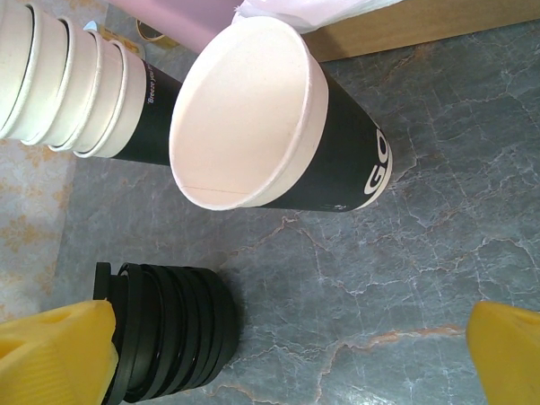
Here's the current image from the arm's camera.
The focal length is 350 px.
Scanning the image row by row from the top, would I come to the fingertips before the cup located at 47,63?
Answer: no
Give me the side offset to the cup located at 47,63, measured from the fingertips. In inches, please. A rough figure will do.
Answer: 5 inches left
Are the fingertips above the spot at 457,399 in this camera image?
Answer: yes
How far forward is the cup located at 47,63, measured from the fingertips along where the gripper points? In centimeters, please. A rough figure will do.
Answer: 14 centimeters
